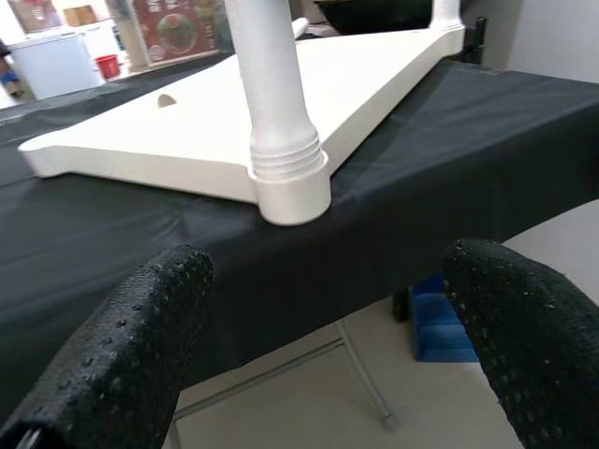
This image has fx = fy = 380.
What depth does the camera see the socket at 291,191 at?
0.228 m or so.
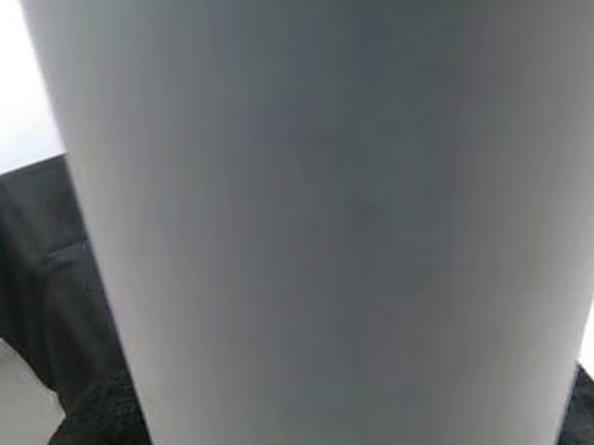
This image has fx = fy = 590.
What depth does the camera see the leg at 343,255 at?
0.046 m or so.
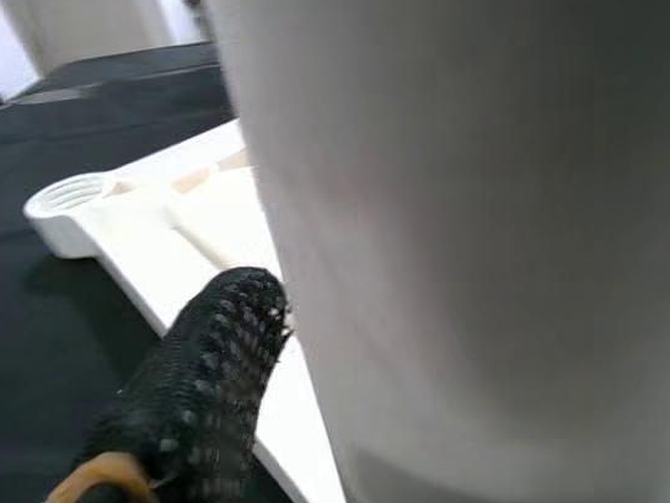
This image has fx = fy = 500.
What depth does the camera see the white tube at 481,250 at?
0.049 m or so.
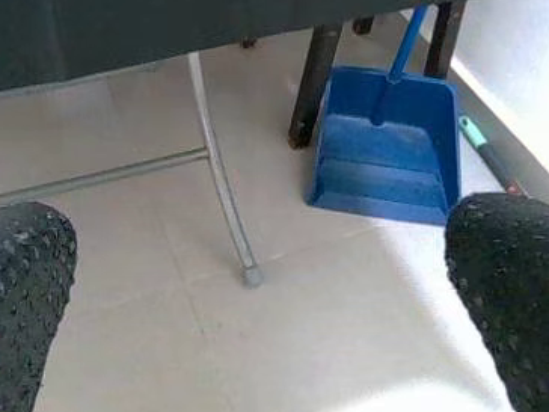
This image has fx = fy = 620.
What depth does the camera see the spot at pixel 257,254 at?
0.956 m or so.
